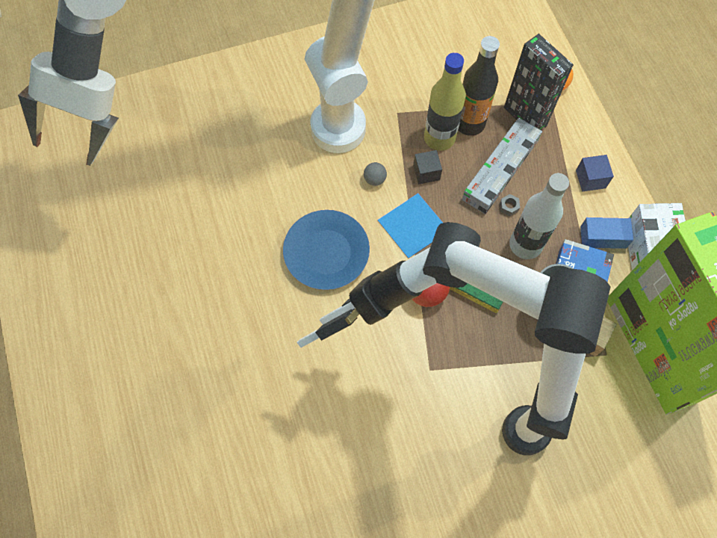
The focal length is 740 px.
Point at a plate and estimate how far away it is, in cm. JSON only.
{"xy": [326, 249], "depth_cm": 131.9}
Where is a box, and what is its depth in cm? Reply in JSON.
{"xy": [537, 82], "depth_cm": 129.4}
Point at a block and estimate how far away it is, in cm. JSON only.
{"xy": [594, 172], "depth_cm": 133.0}
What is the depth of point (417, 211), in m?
1.349
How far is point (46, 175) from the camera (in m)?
1.377
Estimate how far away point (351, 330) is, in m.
1.269
